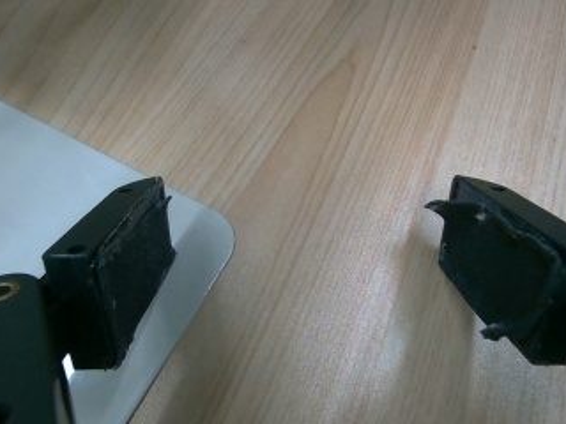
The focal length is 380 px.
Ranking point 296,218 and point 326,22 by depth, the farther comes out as point 326,22.
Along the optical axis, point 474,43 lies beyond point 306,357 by 5 centimeters.
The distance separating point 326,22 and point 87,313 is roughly 13 centimeters.
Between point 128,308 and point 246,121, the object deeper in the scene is point 246,121.
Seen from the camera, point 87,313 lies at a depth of 6 centimeters.
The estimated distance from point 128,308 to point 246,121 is 7 centimeters.
